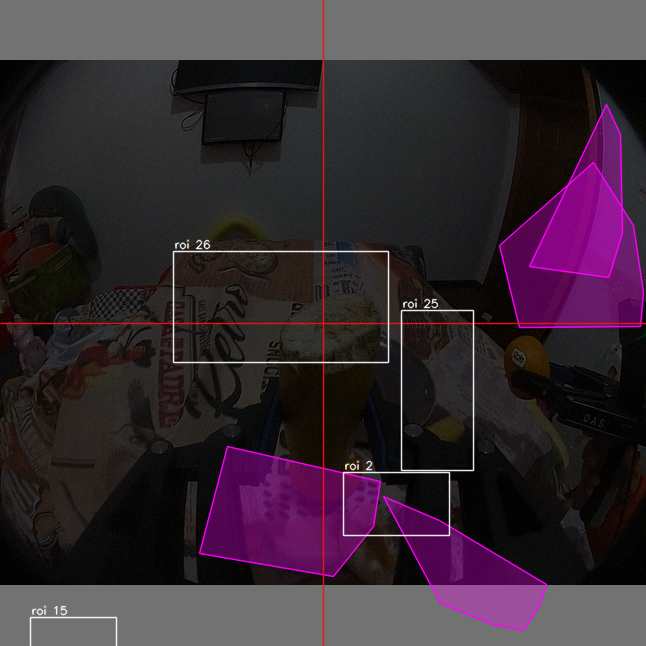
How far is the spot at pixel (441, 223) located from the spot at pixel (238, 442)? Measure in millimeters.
It's about 1927mm.
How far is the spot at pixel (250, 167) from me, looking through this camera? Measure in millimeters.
1061mm, roughly.
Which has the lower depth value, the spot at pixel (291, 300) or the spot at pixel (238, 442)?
Closer: the spot at pixel (238, 442)
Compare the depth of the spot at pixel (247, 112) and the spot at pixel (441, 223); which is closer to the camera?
the spot at pixel (247, 112)
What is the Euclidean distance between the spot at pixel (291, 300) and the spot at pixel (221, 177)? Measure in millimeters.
Just about 1000mm.
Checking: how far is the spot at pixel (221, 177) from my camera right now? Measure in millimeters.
Looks like 1043mm.
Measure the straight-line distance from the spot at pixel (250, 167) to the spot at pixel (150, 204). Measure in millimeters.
roughly 576mm
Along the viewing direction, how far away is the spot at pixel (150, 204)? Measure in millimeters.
The spot at pixel (150, 204) sits about 970mm away.
